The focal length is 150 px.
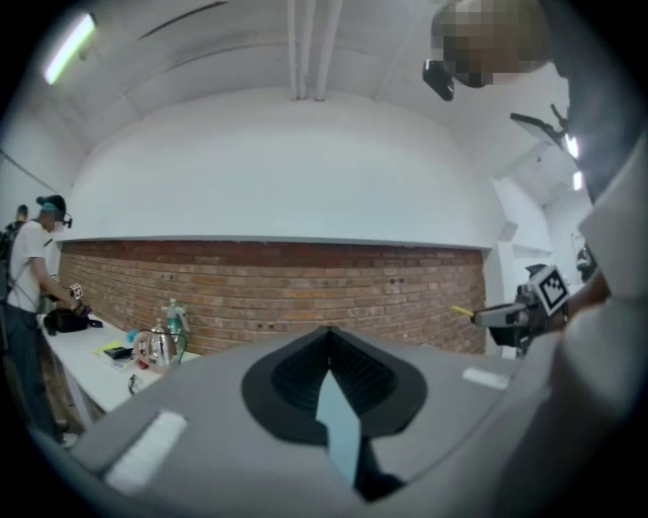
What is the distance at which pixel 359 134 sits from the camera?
3.125 ft

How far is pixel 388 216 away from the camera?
82.0 cm

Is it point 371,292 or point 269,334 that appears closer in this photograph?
point 269,334

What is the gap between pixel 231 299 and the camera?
728 mm

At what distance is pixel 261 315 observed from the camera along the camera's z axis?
739 millimetres

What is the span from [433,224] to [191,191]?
149.7 centimetres

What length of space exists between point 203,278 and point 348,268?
833 millimetres

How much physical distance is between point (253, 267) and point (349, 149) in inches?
37.63

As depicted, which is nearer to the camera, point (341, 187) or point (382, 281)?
point (341, 187)

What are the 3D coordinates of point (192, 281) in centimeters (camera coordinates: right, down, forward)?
(-74.9, 15.1, 70.9)

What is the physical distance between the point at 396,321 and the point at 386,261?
14.71 inches

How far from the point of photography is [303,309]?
2.558ft

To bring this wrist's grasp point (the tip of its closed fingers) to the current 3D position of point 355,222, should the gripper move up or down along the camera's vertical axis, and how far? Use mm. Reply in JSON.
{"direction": "up", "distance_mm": 227}

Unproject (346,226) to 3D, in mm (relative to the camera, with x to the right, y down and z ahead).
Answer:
(112, -149, 767)

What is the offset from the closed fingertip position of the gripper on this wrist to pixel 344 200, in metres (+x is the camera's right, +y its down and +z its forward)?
(0.100, -0.348, 0.686)

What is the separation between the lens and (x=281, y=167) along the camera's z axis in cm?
78.9

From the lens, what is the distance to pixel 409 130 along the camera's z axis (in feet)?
3.576

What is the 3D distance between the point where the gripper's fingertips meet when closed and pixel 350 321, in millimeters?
772

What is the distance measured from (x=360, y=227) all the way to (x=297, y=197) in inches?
14.34

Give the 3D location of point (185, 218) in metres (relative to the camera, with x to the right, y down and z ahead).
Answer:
(-0.749, -0.202, 0.649)

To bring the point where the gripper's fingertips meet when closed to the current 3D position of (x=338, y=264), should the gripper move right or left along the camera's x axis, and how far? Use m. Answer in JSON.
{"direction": "right", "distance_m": 0.071}

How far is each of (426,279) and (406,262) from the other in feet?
0.670

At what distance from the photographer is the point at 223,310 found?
2.327 ft

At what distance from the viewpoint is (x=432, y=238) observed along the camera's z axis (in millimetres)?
843

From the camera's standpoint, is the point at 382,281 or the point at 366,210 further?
the point at 382,281
